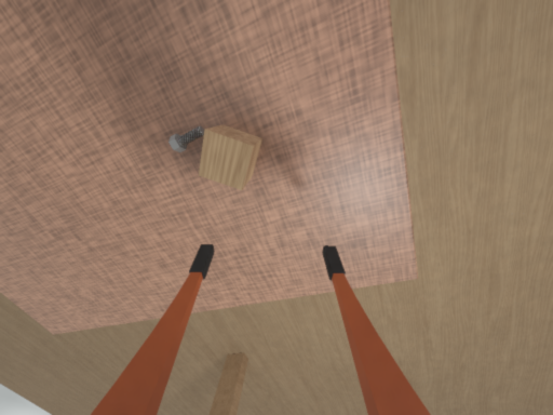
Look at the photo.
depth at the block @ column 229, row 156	14.3 cm.
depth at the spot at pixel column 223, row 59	14.8 cm.
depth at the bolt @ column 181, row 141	16.8 cm.
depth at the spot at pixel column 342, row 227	19.7 cm.
